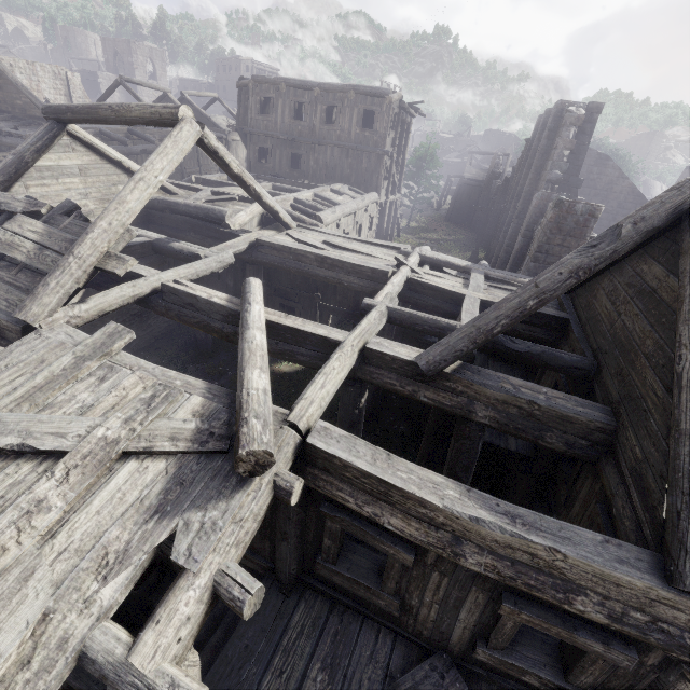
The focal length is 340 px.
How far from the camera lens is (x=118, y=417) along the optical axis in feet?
13.7

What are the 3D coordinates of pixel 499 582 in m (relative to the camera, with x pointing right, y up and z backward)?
(1.82, -2.80, -4.06)

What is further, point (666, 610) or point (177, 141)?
point (177, 141)

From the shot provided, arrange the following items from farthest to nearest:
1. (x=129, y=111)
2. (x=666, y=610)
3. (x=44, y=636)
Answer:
(x=129, y=111) > (x=666, y=610) > (x=44, y=636)

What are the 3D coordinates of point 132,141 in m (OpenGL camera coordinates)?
(-14.45, 13.79, -23.41)

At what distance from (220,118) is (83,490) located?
139 feet

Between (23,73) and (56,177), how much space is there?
35.6 metres

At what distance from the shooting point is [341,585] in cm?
521

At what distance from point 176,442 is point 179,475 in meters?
0.41

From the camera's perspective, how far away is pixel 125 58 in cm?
5038

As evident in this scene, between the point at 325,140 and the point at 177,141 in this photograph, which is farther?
the point at 325,140

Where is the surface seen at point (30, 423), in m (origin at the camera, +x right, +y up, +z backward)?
(-3.74, -0.93, -4.11)

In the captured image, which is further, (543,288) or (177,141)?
(177,141)

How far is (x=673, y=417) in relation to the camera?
12.9 ft

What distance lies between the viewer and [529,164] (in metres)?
22.2

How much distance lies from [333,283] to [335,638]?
812cm

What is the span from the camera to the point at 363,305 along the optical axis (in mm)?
7789

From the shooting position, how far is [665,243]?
222 inches

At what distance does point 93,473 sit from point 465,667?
5.61 meters

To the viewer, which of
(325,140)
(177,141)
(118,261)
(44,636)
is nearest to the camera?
(44,636)

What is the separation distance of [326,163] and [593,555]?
2325cm

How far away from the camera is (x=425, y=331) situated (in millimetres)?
7484

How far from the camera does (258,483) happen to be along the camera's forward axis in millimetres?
3838
